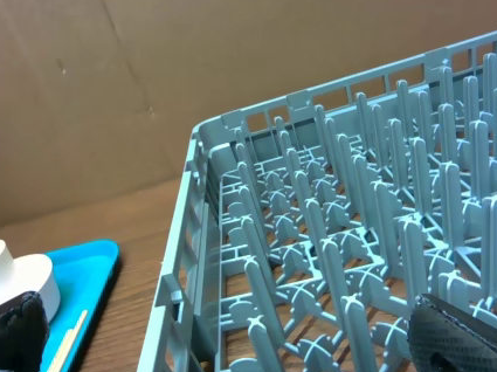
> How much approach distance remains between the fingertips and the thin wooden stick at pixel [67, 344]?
Roughly 0.188 m.
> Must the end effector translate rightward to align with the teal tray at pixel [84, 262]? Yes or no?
No
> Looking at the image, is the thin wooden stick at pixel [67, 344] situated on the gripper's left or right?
That's left.
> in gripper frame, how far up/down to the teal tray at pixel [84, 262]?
In gripper coordinates, the vertical correction needed to align with the teal tray at pixel [84, 262] is 0.237 m down.
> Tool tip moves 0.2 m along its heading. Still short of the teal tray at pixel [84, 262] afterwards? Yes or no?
Yes
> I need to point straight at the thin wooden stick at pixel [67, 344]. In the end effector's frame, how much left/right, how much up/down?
Move the gripper 0.153 m to the left and 0.227 m down.
